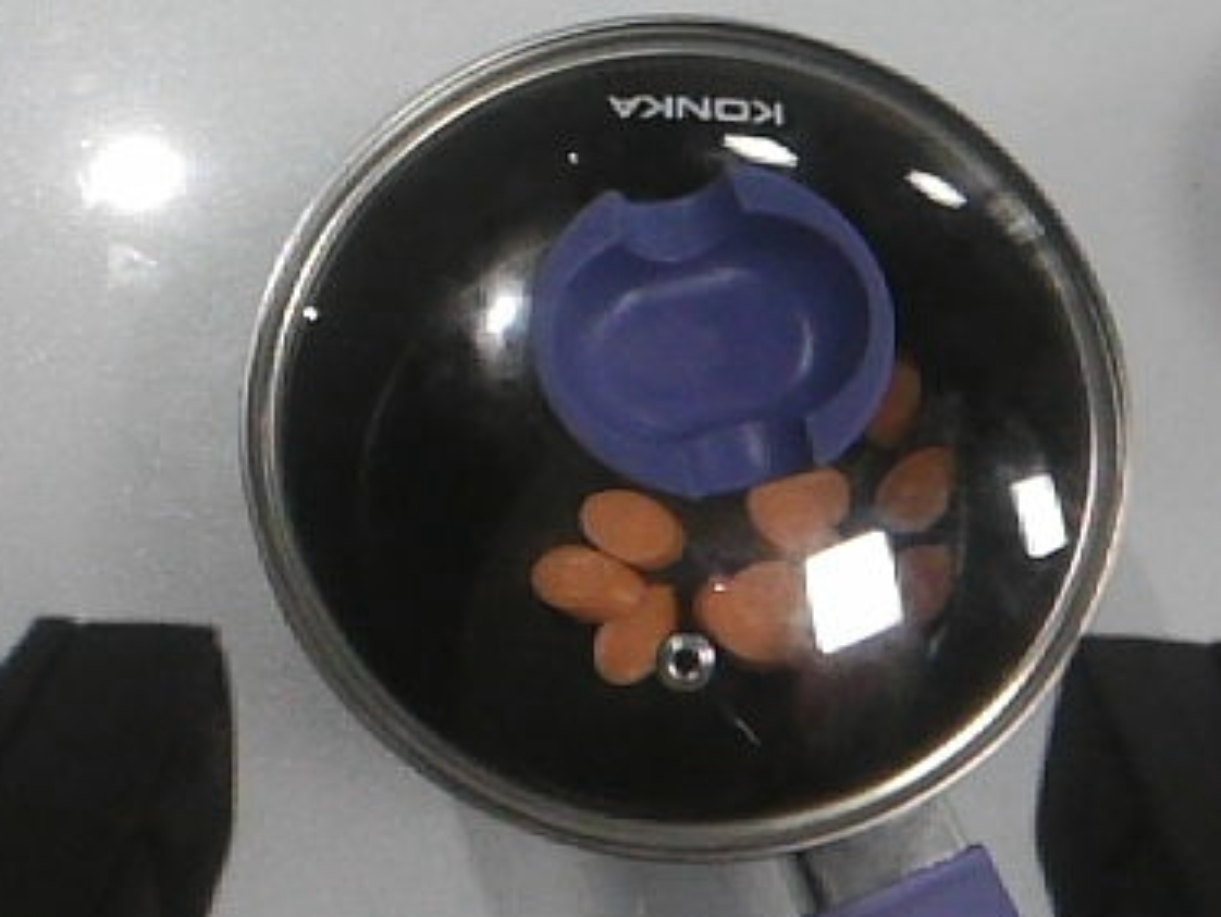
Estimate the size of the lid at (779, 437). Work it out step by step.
Actual span ≈ 17.0 cm
Edges: (246, 437), (1121, 437)
Span in pixels = 1121 - 246 = 875 px
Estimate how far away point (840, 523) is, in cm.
30.0
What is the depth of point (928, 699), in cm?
29.7
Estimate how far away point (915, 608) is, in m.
0.300
